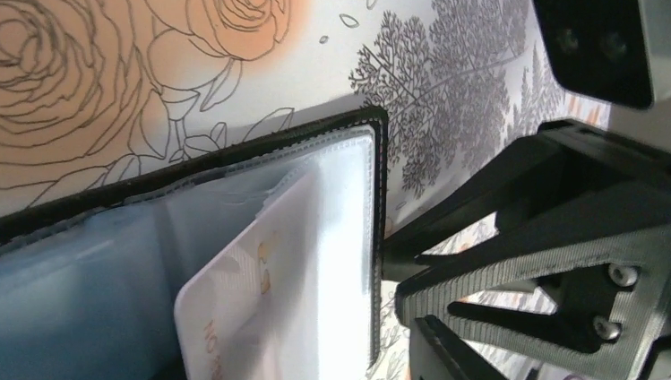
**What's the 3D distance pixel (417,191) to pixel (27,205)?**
0.130 m

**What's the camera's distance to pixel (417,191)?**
0.159 m

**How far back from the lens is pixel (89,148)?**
0.063 m

